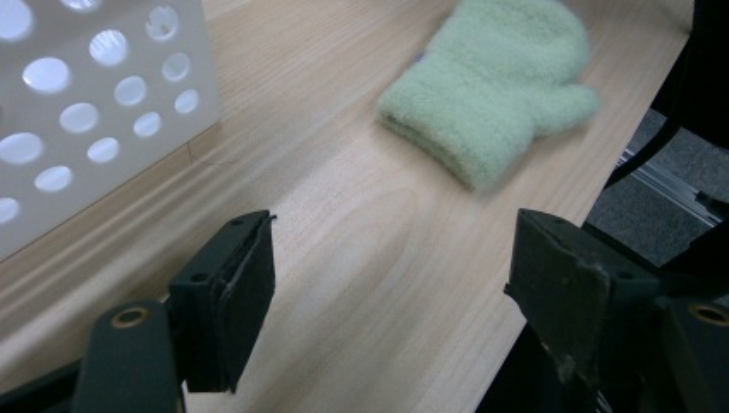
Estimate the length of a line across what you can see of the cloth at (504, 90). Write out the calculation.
Physical span ≈ 6.9 cm
Edges: (436, 33), (555, 133)
Span in pixels = √((555 − 436)² + (133 − 33)²) = 155 px
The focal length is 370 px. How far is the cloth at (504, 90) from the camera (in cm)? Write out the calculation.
Distance = focal length × physical span / span in pixels = 370 × 6.9 / 155 = 16.5 cm
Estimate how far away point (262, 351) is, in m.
0.12
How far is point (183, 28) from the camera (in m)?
0.10
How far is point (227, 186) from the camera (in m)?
0.14
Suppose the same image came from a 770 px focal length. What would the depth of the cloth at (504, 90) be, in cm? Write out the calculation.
Distance = focal length × physical span / span in pixels = 770 × 6.9 / 155 = 34.3 cm
